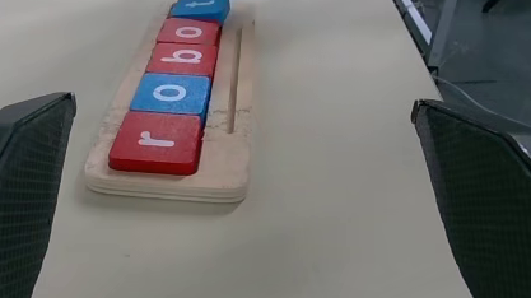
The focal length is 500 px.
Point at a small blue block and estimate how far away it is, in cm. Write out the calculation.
Location: (213, 7)
Edge pixels: (172, 9), (229, 9)
Size in pixels = 229 - 172 = 57 px
Real size: about 3.3 cm
Depth = focal length * real size / size in pixels = 500 * 3.3 / 57 = 28.9 cm
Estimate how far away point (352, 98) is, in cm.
24.1
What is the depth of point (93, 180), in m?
0.180
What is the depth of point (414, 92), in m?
0.244
